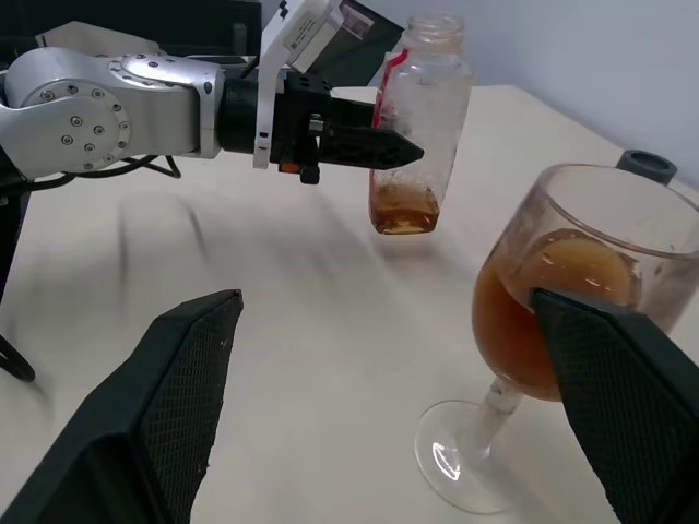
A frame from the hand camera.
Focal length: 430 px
> Tell me how far into the scene the little amber drink at (403, 211) sits, measured from the camera. In cm, please.
Roughly 38.1 cm
> Let's figure out how wide the little amber drink at (403, 211) is. In cm, please.
Roughly 6.2 cm
